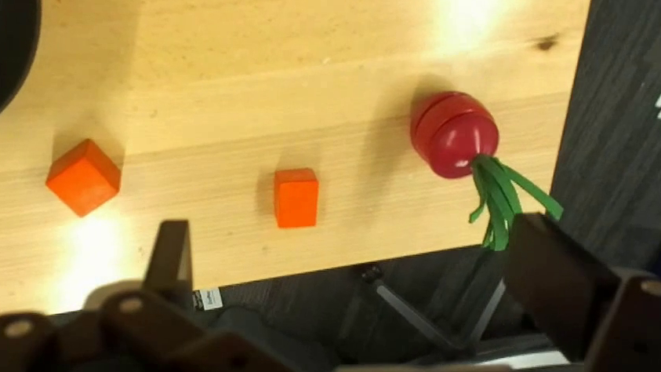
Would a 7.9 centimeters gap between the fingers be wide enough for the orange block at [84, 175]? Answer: yes
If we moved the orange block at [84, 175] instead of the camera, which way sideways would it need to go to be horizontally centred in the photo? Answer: right
